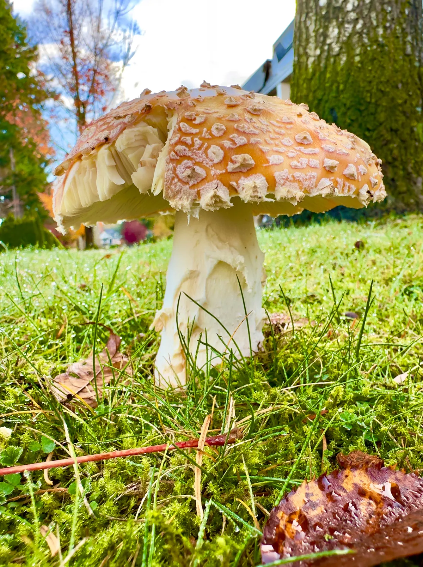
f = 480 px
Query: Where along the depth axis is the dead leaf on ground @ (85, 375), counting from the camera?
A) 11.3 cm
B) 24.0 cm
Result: B
